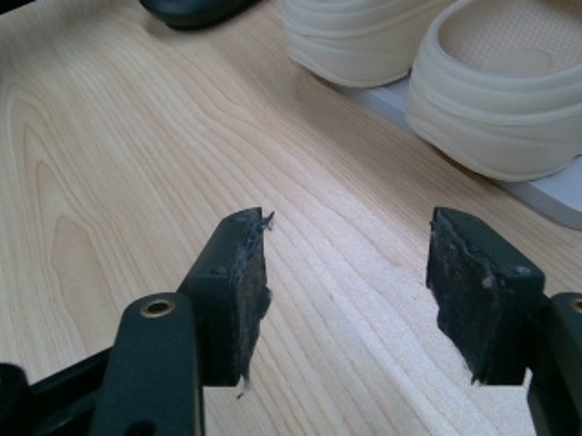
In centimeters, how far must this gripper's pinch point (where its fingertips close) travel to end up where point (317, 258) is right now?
8.1

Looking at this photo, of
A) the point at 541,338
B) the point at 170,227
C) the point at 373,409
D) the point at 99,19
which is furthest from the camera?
the point at 99,19

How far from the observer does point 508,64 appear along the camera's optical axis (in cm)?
18.5

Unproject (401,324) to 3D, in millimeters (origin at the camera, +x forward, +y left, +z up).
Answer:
(165, -47, -45)

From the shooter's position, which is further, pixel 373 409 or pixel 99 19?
pixel 99 19

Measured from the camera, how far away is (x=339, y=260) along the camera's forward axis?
188 millimetres

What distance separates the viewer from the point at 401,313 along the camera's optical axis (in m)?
0.168

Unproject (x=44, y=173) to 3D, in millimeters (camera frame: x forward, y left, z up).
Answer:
(266, 160, 29)

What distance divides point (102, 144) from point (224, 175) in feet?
0.321

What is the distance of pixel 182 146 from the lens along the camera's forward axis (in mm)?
256

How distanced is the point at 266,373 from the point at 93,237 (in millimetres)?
129

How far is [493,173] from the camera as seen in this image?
6.84 inches

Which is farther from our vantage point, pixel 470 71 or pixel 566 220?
pixel 566 220

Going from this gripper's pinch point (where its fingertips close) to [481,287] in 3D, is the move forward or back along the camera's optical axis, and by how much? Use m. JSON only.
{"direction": "back", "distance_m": 0.037}

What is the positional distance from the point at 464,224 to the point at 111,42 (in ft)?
1.184

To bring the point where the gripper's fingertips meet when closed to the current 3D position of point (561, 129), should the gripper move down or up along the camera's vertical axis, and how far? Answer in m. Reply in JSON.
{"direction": "up", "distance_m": 0.043}

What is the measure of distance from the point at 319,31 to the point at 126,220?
0.150 m

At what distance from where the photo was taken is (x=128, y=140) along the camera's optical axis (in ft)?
0.882

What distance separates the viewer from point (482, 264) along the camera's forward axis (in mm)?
74

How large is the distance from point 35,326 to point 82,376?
16.4cm

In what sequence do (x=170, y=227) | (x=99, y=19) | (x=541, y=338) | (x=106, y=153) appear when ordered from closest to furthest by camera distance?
(x=541, y=338)
(x=170, y=227)
(x=106, y=153)
(x=99, y=19)

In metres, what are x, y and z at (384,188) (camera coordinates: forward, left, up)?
(0.208, -0.050, 0.016)

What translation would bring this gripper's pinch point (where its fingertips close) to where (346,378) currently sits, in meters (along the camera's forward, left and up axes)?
(0.046, -0.006, -0.058)

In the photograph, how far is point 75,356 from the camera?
187mm

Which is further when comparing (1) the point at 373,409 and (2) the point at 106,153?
(2) the point at 106,153

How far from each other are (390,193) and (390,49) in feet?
0.268

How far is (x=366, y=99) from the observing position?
0.795 feet
